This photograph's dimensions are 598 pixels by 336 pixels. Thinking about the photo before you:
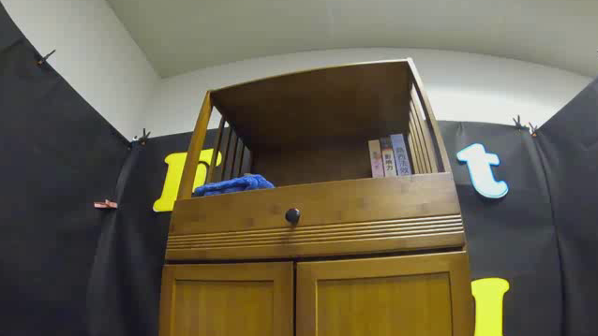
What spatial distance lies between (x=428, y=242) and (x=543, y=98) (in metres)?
1.98

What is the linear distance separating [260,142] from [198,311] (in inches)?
27.80

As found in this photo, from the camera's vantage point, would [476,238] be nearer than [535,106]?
Yes

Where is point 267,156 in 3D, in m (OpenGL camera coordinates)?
(-0.110, 0.047, -1.060)

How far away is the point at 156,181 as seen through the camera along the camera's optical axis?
1.15 metres

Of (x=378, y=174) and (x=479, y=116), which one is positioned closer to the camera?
(x=378, y=174)

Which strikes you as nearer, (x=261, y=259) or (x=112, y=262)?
(x=261, y=259)

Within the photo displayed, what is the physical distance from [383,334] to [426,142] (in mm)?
494

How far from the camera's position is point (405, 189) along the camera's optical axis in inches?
19.17

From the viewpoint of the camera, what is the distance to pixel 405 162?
2.453 feet

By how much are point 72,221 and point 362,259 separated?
1.05 m

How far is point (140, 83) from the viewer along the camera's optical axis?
187.4 centimetres

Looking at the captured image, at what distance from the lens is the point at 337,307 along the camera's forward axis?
1.332 ft

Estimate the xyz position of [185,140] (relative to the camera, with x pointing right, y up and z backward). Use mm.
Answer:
(-487, 148, -1233)

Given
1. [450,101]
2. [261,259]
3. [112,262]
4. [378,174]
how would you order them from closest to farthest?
[261,259], [378,174], [112,262], [450,101]

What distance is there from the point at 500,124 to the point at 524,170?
278 millimetres

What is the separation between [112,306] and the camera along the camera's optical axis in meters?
0.88

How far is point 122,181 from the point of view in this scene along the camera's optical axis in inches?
46.31

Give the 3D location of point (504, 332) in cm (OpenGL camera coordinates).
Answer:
(67.8, -56.9, -66.4)

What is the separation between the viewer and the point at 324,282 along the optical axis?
0.43 m

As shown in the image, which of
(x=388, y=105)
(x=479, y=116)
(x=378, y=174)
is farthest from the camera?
(x=479, y=116)

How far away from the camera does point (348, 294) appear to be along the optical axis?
0.41 m

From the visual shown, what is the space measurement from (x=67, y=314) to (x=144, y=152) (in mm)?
853
